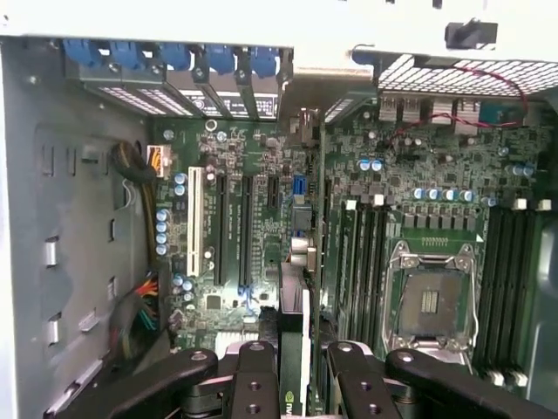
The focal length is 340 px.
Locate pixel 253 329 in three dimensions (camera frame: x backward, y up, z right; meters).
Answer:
(-0.288, -0.098, -0.021)

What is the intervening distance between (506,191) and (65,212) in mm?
311

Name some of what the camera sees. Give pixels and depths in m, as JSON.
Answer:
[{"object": "gpu", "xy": [293, 332], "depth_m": 0.125}, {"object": "green motherboard", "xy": [261, 201], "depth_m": 0.278}]

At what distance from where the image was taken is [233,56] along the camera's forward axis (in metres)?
0.154

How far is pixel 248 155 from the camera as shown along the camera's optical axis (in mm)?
274

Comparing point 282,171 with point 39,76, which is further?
point 282,171

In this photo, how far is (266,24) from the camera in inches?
4.74

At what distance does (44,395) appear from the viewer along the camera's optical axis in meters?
0.159

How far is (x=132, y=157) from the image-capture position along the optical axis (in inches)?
8.67

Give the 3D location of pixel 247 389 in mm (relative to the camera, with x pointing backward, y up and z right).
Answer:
(-82, -42, -7)

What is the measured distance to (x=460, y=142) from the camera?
10.78 inches

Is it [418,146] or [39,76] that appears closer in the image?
[39,76]

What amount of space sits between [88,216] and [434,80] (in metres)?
0.219

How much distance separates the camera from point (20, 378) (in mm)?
143

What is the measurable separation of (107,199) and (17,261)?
3.16 inches

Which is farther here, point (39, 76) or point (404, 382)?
point (39, 76)

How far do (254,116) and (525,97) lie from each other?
191 millimetres

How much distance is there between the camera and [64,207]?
16.8 cm
